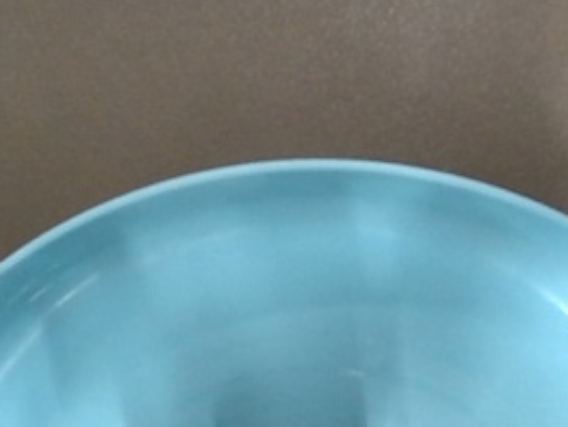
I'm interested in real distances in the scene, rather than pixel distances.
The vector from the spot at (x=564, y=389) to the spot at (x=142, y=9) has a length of 106 millimeters.
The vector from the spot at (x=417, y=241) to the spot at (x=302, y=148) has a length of 28 millimeters.
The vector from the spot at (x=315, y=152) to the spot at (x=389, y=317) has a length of 34 millimeters.
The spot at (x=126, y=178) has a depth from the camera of 163 millimeters.
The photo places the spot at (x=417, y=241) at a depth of 151 millimeters.
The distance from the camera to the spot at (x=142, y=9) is 158 millimeters.
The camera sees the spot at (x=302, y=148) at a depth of 160 millimeters.
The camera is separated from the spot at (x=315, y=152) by 160 millimeters.
